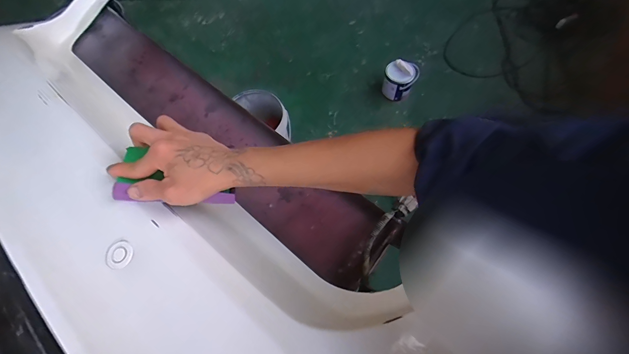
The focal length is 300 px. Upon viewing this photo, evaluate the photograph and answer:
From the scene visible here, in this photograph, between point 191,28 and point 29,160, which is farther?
point 191,28

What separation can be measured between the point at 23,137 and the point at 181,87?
13.39 inches

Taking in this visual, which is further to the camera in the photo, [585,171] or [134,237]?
[134,237]

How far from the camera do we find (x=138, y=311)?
30.6cm

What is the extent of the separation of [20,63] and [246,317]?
2.128ft

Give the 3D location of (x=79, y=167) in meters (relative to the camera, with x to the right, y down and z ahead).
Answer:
(-0.312, -0.013, 0.397)

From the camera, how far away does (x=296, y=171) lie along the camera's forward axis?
1.085 feet

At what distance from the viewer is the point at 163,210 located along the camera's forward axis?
357mm

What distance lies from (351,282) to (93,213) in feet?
1.309

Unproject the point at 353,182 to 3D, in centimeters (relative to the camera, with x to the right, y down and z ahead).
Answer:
(4.3, 0.6, 33.7)

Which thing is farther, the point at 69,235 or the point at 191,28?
the point at 191,28

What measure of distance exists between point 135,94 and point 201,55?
1333 millimetres

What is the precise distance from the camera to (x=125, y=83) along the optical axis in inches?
29.66

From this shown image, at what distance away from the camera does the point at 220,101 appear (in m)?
0.696

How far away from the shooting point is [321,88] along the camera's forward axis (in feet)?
5.509

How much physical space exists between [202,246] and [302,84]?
1.499 m

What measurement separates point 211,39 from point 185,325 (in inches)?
78.94

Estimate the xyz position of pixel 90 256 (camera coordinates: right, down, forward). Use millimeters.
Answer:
(-250, 89, 334)

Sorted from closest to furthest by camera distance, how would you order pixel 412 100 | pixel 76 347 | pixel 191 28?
pixel 76 347, pixel 412 100, pixel 191 28

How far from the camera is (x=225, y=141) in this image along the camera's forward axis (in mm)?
673

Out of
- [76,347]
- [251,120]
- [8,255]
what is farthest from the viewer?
[251,120]

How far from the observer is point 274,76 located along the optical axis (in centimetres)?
178.2

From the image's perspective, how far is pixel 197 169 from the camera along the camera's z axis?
1.069ft
